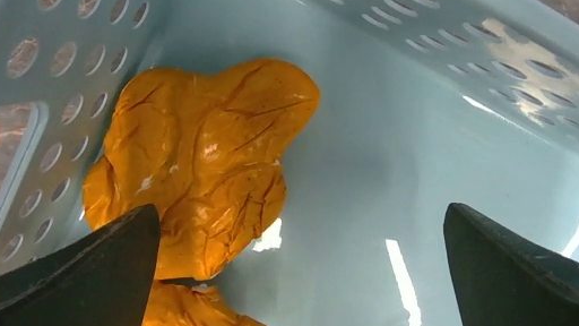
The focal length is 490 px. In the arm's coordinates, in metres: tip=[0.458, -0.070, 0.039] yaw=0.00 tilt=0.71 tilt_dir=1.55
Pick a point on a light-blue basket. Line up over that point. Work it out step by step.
Light-blue basket: at (500, 52)
Where the gripper would land: (301, 195)
Gap right in the image ≈ 0.044 m
Gap up in the image ≈ 0.047 m
Image right, in the arm's axes = (cos(yaw), sin(yaw)) = (cos(0.00), sin(0.00)) = (1.000, 0.000)
Image up, in the arm's axes = (-sin(yaw), cos(yaw)) = (0.000, 1.000)
Move = gap right * image right + gap up * image up = 0.044 * (1.000, 0.000) + 0.047 * (0.000, 1.000) = (0.044, 0.047) m
New position = tip + move = (0.458, -0.070) + (0.044, 0.047) = (0.502, -0.023) m
Length of the move = sqrt(0.044^2 + 0.047^2) = 0.064 m
Already lined up (within 0.02 m)? 0.064 >= 0.02, so no
